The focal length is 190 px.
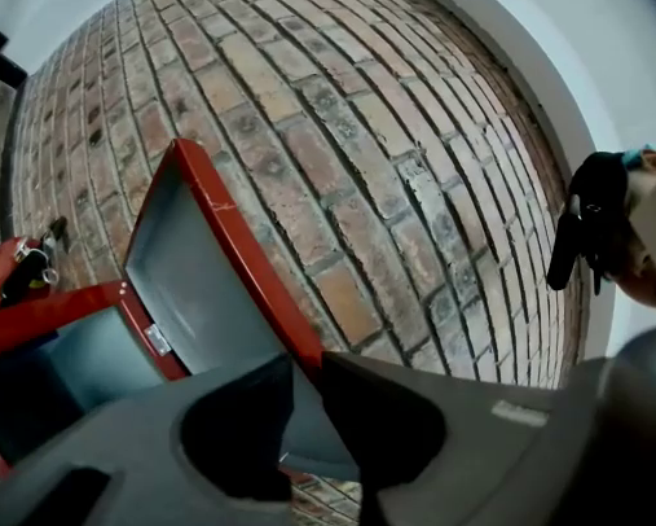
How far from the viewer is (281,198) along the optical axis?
0.230m

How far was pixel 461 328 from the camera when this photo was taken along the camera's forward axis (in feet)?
0.957

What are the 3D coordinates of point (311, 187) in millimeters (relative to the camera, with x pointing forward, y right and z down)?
(236, -20, -96)

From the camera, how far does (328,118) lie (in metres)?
0.237

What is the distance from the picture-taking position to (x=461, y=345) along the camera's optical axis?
294mm

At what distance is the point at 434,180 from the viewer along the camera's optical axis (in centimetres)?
27.0

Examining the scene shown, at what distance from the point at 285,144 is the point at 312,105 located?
7.7 centimetres

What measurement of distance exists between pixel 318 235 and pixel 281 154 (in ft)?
0.382

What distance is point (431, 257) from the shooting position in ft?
0.895

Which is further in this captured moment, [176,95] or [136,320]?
[176,95]

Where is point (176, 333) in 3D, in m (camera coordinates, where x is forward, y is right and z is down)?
(0.161, -0.155, 0.075)

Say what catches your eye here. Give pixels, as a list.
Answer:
- red extinguisher (22, 270)

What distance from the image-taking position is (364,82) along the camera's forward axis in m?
0.245

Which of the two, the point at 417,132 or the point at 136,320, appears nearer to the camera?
the point at 136,320

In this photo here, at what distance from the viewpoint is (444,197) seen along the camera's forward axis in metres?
0.275

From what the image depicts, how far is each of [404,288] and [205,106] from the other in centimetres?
38.9

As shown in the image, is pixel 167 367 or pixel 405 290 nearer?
pixel 167 367

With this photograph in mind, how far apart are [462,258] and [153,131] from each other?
517mm
